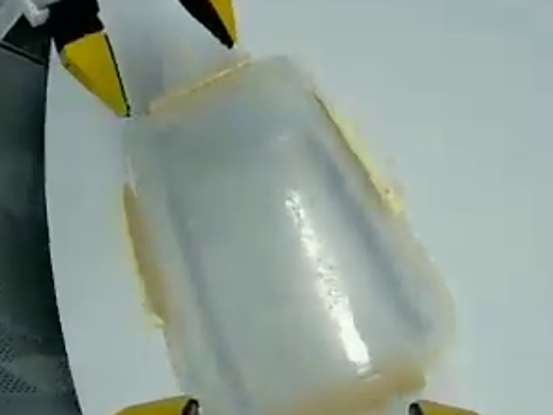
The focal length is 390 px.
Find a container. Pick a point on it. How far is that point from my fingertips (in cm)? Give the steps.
Where the fingertips would meet: at (330, 371), depth ≈ 12.8 cm
Container: at (275, 258), depth ≈ 23.0 cm
Forward = object depth − fingertip depth = 23.0 − 12.8 = 10.2 cm
Right of the fingertips ≈ -2.4 cm
Down from the fingertips ≈ -2.7 cm
Total distance = √(forward² + right² + down²) = √(10.2² + (-2.4)² + (-2.7)²) = 10.8 cm
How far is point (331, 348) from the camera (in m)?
0.203
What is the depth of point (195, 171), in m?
0.268
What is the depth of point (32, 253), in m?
0.279
